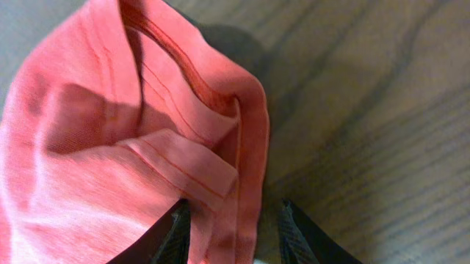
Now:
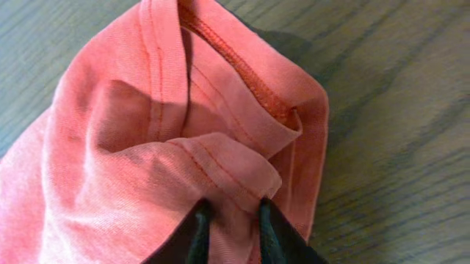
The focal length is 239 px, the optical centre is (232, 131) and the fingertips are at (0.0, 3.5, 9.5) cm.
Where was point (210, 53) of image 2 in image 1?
[156, 51]
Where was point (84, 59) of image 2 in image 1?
[33, 65]
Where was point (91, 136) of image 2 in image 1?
[42, 140]
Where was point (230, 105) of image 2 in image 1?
[175, 101]
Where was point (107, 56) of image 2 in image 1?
[56, 60]
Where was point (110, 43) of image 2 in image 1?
[58, 48]
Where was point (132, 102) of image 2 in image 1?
[86, 104]
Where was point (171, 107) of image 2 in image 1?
[125, 106]
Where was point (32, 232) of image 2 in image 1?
out of view
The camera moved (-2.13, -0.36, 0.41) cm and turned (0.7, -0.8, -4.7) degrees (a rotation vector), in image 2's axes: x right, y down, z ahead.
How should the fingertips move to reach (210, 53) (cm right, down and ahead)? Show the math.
Same point in image 1: (156, 51)
Lens distortion: small
With the camera's turn undone = (156, 51) rotated by (-0.7, 0.8, 4.7) degrees = (167, 49)
Disparity in x = 167 − 210 = -43 px
Pixels from centre = 167 − 232 = -65 px
Depth = (focal length × move right − pixels from centre × move ahead) ÷ disparity = (239 × (-2.13) − (-65) × 0.41) ÷ (-43) = (-509.07 − (-26.65)) ÷ (-43) = -482.42 ÷ (-43) = 11.2 cm
Right of the camera = (x − centre x) × depth ÷ focal length = (210 − 232) × 11.2 ÷ 239 = -1.0 cm
Down from the camera = (y − centre y) × depth ÷ focal length = (53 − 131) × 11.2 ÷ 239 = -3.7 cm
From the fingertips = (right, down, depth) − fingertips = (-1.0, -3.7, 11.2) − (0.0, 3.5, 9.5) = (-1.0, -7.2, 1.7) cm
Is that point where the fingertips would close? no
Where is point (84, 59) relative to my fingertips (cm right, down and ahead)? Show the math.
Same point in image 1: (33, 65)
Lens distortion: small
With the camera's turn undone = (33, 65) rotated by (-0.7, 0.8, 4.7) degrees = (45, 53)
Disparity in x = 45 − 84 = -39 px
Pixels from centre = 45 − 232 = -187 px
Depth = (focal length × move right − pixels from centre × move ahead) ÷ disparity = (239 × (-2.13) − (-187) × 0.41) ÷ (-39) = (-509.07 − (-76.67)) ÷ (-39) = -432.4 ÷ (-39) = 11.1 cm
Right of the camera = (x − centre x) × depth ÷ focal length = (84 − 232) × 11.1 ÷ 239 = -6.9 cm
Down from the camera = (y − centre y) × depth ÷ focal length = (59 − 131) × 11.1 ÷ 239 = -3.3 cm
From the fingertips = (right, down, depth) − fingertips = (-6.9, -3.3, 11.1) − (0.0, 3.5, 9.5) = (-6.9, -6.8, 1.6) cm
Is that point where the fingertips would close? no
